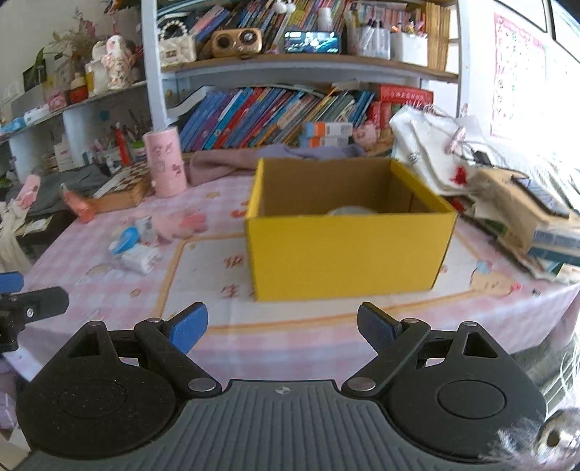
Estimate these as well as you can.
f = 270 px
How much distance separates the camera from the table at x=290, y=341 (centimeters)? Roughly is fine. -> 28cm
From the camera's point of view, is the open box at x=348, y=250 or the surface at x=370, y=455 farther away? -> The open box at x=348, y=250
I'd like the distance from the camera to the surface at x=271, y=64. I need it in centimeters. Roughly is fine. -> 68cm
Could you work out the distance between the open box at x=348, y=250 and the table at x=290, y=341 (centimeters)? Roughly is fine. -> 11cm
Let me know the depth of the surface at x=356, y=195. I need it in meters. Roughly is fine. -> 0.47m
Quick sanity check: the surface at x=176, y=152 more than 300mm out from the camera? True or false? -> True
